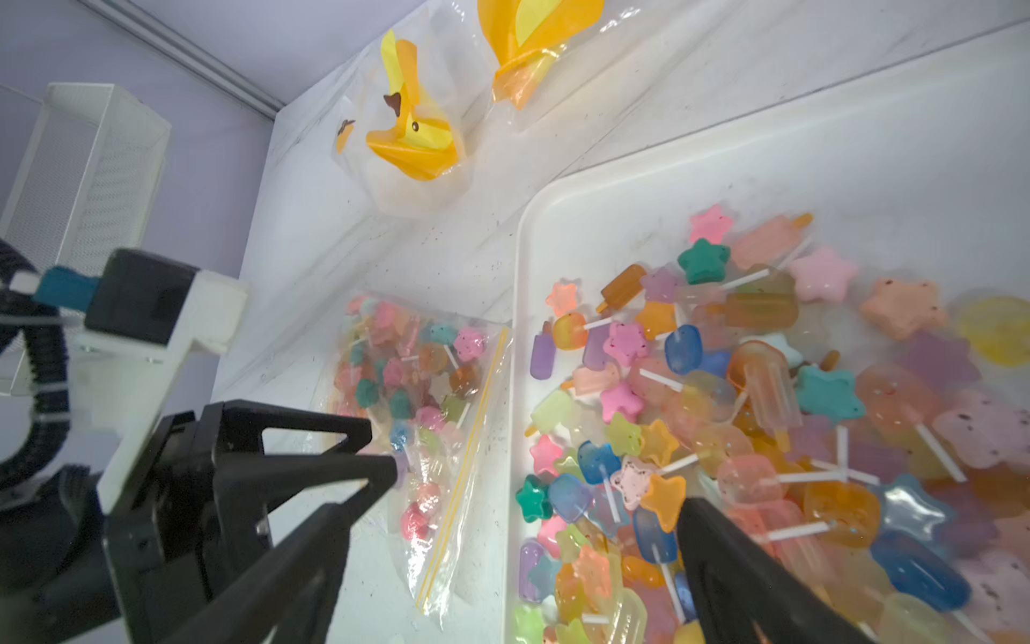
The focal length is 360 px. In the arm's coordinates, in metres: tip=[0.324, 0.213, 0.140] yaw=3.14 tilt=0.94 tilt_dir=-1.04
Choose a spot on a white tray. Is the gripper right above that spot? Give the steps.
White tray: at (899, 153)
Spot straight below the gripper: (629, 482)
Offset right in the image ≈ 0.126 m
Offset up in the image ≈ 0.130 m
Image right, in the arm's axes = (cos(yaw), sin(yaw)) = (cos(3.14), sin(3.14)) = (-1.000, 0.002)
Image up, in the arm's axes = (-sin(yaw), cos(yaw)) = (-0.002, -1.000)
Move = offset right · image right + offset up · image up = 0.126 · (-1.000, 0.002) + 0.130 · (-0.002, -1.000) = (-0.126, -0.130) m
Goal = tip + move = (0.324, 0.213) + (-0.126, -0.130) = (0.198, 0.083) m
Length of the move = √((-0.126)² + (-0.130)²) = 0.181 m
Lined up (within 0.02 m)? 0.181 ≥ 0.02, so no
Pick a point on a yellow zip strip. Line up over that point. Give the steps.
Yellow zip strip: at (480, 412)
Spot straight below the gripper: (629, 482)
Offset right in the image ≈ -0.108 m
Offset up in the image ≈ 0.035 m
Image right, in the arm's axes = (cos(yaw), sin(yaw)) = (cos(3.14), sin(3.14)) = (-1.000, 0.002)
Image up, in the arm's axes = (-sin(yaw), cos(yaw)) = (-0.002, -1.000)
Move = offset right · image right + offset up · image up = -0.108 · (-1.000, 0.002) + 0.035 · (-0.002, -1.000) = (0.108, -0.035) m
Goal = tip + move = (0.324, 0.213) + (0.108, -0.035) = (0.432, 0.178) m
Length of the move = √(0.108² + (-0.035)²) = 0.114 m
Lined up to begin with (within 0.02 m)? 0.114 ≥ 0.02, so no
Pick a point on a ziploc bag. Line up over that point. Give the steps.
Ziploc bag: at (416, 372)
Spot straight below the gripper: (629, 482)
Offset right in the image ≈ -0.164 m
Offset up in the image ≈ 0.066 m
Image right, in the arm's axes = (cos(yaw), sin(yaw)) = (cos(3.14), sin(3.14)) = (-1.000, 0.002)
Image up, in the arm's axes = (-sin(yaw), cos(yaw)) = (-0.002, -1.000)
Move = offset right · image right + offset up · image up = -0.164 · (-1.000, 0.002) + 0.066 · (-0.002, -1.000) = (0.164, -0.066) m
Goal = tip + move = (0.324, 0.213) + (0.164, -0.066) = (0.488, 0.147) m
Length of the move = √(0.164² + (-0.066)²) = 0.177 m
Lined up to begin with (within 0.02 m)? 0.177 ≥ 0.02, so no
